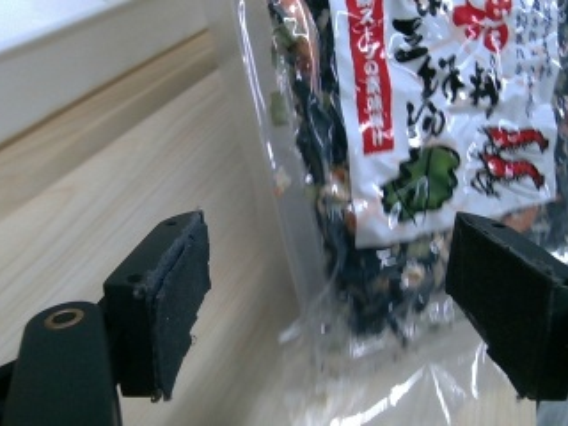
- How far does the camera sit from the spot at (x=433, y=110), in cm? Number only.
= 14.3
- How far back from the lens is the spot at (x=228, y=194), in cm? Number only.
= 19.9
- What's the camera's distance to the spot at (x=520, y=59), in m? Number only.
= 0.149
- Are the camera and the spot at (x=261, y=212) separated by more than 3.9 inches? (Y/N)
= Y.
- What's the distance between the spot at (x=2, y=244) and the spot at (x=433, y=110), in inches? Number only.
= 6.9
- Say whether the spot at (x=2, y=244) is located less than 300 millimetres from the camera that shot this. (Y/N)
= Y.
